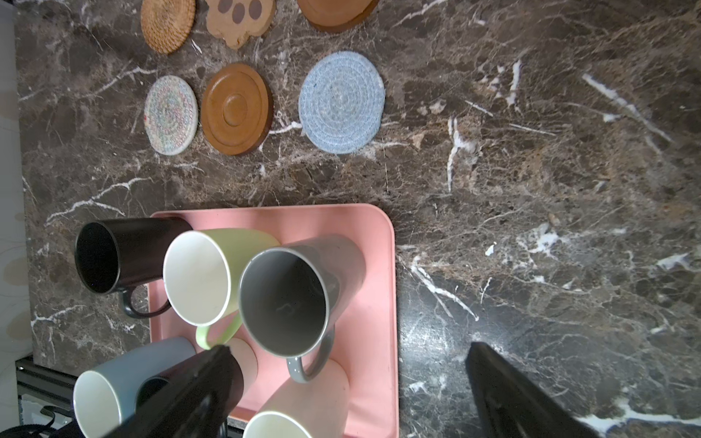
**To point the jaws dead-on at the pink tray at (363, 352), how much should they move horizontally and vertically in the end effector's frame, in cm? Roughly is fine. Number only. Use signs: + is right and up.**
+2, -17

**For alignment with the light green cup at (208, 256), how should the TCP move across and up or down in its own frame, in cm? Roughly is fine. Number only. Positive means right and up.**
-15, -7

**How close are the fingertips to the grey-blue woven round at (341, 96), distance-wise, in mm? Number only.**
259

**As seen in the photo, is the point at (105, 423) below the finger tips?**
yes

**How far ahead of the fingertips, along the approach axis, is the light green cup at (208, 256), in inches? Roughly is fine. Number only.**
6

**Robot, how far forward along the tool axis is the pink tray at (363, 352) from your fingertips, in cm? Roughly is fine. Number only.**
13

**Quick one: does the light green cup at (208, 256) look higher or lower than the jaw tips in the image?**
higher

